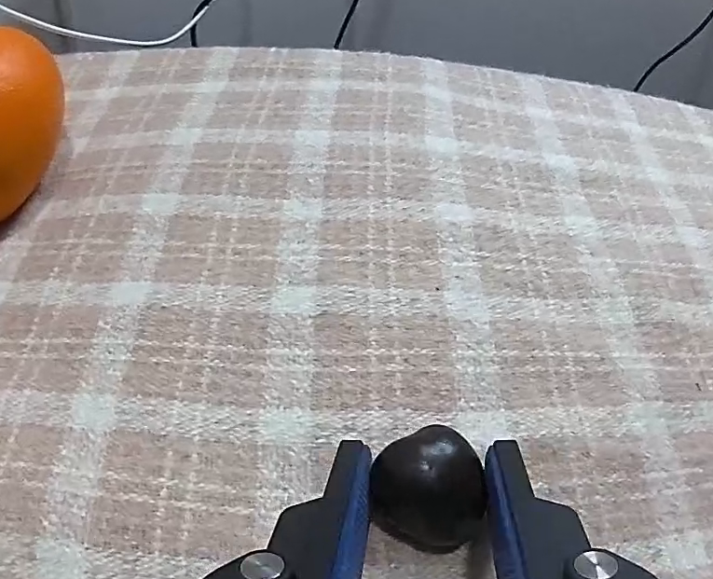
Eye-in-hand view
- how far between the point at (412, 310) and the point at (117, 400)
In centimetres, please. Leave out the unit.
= 8.2
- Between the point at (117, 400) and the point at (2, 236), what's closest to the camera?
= point at (117, 400)
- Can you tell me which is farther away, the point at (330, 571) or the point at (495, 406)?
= point at (495, 406)
